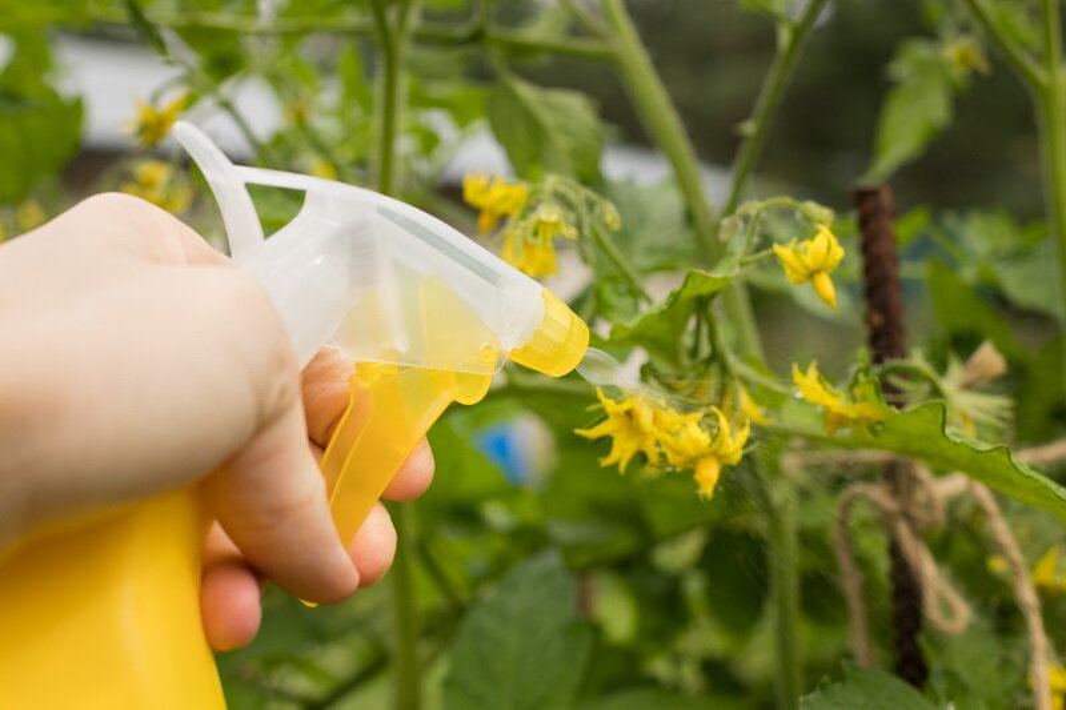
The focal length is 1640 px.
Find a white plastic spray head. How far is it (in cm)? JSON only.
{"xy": [387, 277], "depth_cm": 39.8}
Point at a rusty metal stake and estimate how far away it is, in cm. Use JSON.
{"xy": [890, 349], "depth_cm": 57.5}
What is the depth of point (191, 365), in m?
0.345
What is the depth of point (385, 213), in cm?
39.7
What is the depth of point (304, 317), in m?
0.388
